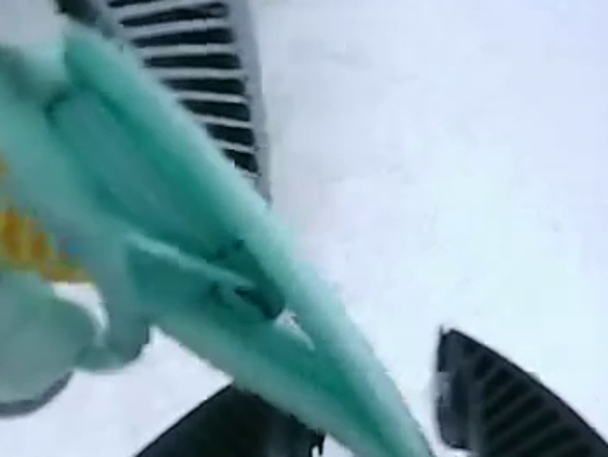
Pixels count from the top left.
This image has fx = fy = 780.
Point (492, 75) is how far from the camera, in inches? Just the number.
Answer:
14.9
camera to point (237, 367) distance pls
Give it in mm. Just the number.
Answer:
115
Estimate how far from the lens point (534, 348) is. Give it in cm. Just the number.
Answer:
38.5
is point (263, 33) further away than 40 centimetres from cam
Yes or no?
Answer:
no
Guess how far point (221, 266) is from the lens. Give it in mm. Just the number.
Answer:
115
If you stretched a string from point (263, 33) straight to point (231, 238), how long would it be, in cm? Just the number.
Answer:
22.5
